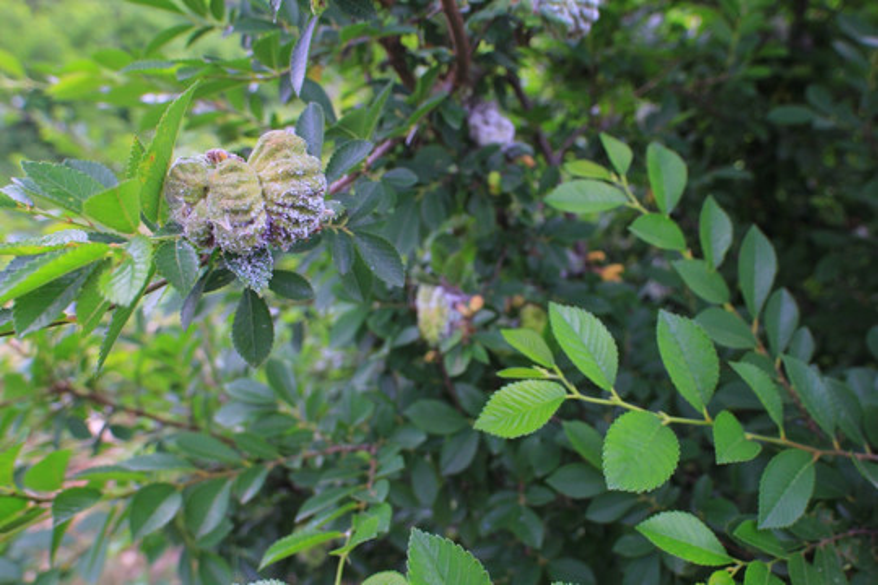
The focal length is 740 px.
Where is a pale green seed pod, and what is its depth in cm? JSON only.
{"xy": [290, 187], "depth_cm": 17.4}
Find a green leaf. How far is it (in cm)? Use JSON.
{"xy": [161, 158], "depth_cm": 16.5}
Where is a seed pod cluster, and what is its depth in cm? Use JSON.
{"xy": [249, 195], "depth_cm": 17.1}
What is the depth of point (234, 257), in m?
0.175
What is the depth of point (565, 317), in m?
0.191
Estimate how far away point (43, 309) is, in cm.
16.0
